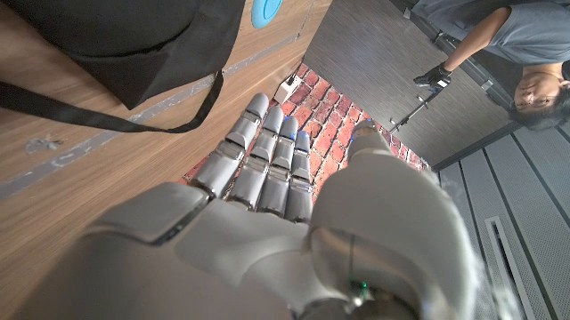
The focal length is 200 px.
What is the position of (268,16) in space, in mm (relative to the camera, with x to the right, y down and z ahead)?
(-35, -250, 355)

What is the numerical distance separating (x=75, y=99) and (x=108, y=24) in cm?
7.2

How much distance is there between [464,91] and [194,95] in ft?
6.935

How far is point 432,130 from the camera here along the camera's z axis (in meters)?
1.889

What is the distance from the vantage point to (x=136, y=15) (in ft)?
0.531

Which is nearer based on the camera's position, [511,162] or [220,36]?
[220,36]

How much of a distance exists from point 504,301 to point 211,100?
1.671m

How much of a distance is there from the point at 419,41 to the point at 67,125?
6.894 feet

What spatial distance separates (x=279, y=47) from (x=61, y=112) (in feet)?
1.548

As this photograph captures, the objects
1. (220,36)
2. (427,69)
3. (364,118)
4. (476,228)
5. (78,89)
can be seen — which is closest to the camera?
(78,89)

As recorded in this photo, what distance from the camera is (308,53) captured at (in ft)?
6.545

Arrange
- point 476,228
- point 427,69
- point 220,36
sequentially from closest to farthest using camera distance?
point 220,36 → point 476,228 → point 427,69

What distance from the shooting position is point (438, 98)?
172.8 cm

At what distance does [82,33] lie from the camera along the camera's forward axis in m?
0.139

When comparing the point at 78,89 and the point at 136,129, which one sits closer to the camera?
the point at 78,89

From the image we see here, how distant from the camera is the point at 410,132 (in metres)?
1.978

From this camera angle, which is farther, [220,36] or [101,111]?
[220,36]

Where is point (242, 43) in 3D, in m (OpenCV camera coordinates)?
(-0.081, -0.204, 0.353)

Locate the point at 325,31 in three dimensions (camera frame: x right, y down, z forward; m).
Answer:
(0.345, -1.165, 1.840)

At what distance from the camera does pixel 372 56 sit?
1.782 metres

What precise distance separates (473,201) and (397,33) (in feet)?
4.537

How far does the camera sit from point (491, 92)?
1529 mm

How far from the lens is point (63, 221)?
0.251 metres
